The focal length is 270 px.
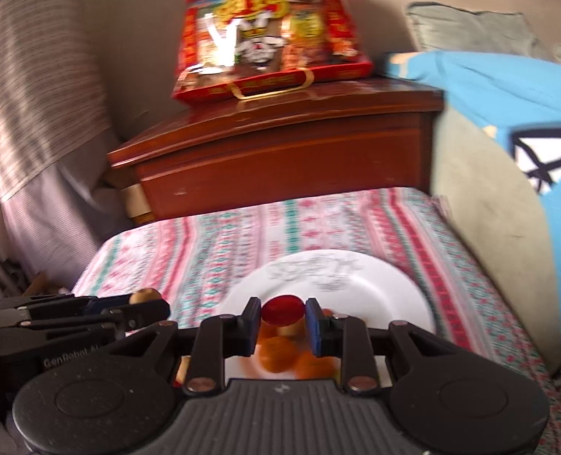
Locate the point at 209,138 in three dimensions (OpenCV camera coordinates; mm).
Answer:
(-97, -121, 351)

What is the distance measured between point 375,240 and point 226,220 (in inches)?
8.78

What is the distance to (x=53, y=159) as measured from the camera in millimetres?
433

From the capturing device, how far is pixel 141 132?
29.88 inches

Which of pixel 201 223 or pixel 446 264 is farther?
pixel 201 223

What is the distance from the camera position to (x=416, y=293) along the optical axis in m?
0.24

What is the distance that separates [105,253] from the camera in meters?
0.44

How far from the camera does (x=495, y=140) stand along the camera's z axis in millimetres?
212

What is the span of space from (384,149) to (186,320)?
348 mm

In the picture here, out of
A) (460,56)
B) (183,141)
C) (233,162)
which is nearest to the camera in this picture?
(460,56)

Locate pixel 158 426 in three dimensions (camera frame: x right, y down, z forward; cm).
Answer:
(-2.4, 3.8, 3.9)

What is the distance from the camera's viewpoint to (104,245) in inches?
18.00

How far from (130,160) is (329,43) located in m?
0.42

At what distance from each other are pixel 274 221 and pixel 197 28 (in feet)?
1.54

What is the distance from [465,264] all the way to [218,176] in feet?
1.16

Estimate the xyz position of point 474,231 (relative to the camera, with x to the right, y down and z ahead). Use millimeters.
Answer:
(249, 2, 287)

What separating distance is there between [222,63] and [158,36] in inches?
13.80

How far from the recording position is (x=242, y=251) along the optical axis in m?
0.37

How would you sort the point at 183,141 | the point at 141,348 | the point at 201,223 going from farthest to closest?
the point at 201,223, the point at 183,141, the point at 141,348

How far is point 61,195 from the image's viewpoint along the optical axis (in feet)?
1.52

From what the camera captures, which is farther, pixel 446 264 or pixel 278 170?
pixel 278 170

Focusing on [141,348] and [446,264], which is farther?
[446,264]

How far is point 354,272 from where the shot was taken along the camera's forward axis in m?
0.29
